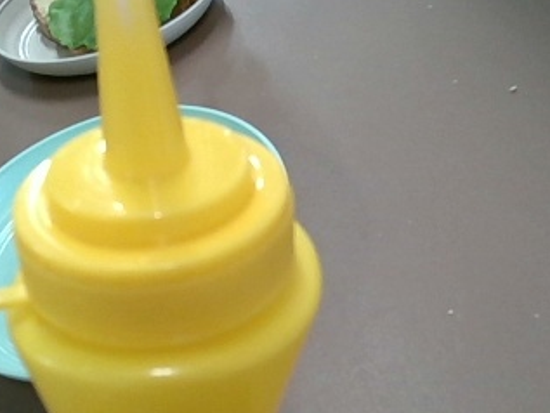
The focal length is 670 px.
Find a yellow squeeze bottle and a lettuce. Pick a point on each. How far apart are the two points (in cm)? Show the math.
Yellow squeeze bottle: pixel (172, 269), depth ≈ 7.7 cm
Lettuce: pixel (72, 23), depth ≈ 50.9 cm
Difference in the image plane ≈ 21.9 cm
Depth difference = 50.9 − 7.7 = 43.2 cm
Straight-line distance = √(difference in the image plane² + depth difference²) = √(21.9² + 43.2²) = 48.4 cm
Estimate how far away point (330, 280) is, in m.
0.335
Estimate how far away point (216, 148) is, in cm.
8.6
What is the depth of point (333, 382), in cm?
29.5
